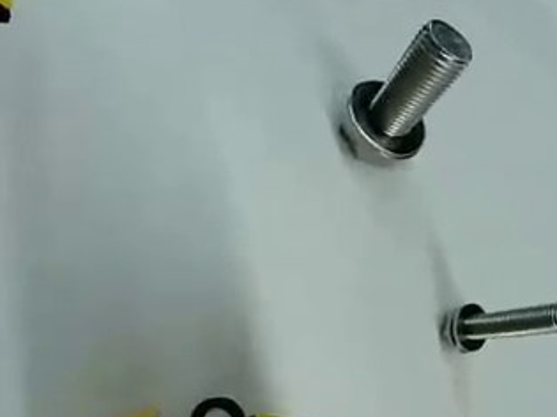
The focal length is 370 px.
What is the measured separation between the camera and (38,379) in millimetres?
103

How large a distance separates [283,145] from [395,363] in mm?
98

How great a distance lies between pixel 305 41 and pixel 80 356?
176mm

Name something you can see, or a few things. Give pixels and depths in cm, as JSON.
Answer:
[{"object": "table", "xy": [129, 152], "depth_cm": 14.0}]

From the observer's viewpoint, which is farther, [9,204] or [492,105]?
[492,105]

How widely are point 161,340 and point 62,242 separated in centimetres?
5.3

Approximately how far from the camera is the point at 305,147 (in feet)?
0.51

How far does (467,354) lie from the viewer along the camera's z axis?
14.3 cm

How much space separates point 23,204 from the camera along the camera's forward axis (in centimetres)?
12.4

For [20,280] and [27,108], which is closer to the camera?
[20,280]

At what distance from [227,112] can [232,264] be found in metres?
0.07

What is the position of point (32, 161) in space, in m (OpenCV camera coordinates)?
(-0.100, -0.023, 0.130)

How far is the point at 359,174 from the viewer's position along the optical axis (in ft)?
0.52

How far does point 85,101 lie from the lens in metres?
0.14

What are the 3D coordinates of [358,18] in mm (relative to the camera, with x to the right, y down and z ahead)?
(52, -110, 195)

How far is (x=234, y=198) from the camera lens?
5.60 inches

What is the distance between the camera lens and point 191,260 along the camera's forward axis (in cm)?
13.1

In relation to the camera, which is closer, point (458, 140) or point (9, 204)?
point (9, 204)
